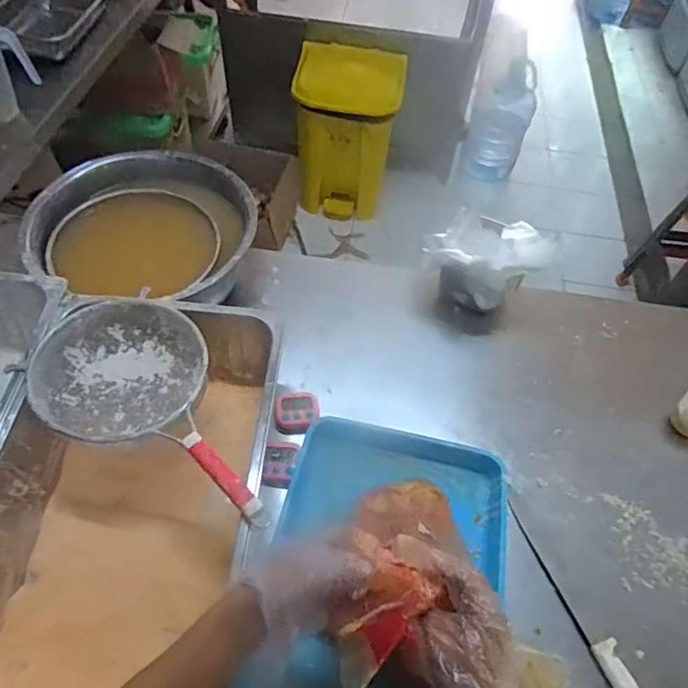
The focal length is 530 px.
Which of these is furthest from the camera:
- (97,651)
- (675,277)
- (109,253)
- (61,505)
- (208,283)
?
(675,277)

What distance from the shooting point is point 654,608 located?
0.713 metres

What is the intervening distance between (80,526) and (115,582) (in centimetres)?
9.3

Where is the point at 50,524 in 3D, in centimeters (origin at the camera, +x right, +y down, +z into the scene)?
(-40.0, 24.8, 71.5)

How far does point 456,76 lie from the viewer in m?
2.304

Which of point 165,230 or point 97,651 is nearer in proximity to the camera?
point 97,651

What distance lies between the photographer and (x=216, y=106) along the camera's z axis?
2488mm

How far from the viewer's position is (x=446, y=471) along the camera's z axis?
805mm

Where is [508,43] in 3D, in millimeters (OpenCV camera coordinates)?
(642, -1160, 2147)

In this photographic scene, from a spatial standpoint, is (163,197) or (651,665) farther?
(163,197)

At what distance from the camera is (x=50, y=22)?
1545 millimetres

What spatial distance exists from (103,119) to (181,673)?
6.068 ft

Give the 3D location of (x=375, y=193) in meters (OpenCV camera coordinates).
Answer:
(0.139, -0.658, 2.412)

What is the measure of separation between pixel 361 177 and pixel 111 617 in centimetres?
191.7

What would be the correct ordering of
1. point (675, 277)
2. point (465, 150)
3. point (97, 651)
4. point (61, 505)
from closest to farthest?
point (97, 651), point (61, 505), point (675, 277), point (465, 150)

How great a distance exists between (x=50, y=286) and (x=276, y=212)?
1.497 meters

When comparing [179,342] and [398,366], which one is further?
[398,366]

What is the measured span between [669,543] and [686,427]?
0.654ft

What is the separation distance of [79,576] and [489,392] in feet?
2.213

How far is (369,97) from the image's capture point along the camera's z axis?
211.1cm

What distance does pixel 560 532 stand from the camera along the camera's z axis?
780mm

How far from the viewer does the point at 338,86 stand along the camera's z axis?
2074mm

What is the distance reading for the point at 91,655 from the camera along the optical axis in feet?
2.094
